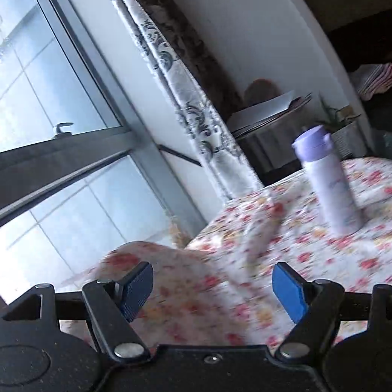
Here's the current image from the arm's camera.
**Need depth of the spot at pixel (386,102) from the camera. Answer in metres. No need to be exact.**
0.9

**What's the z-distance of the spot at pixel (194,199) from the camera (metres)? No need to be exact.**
1.3

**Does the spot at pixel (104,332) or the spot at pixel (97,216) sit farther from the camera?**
spot at pixel (97,216)

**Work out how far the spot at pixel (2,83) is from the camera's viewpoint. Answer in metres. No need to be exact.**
1.2

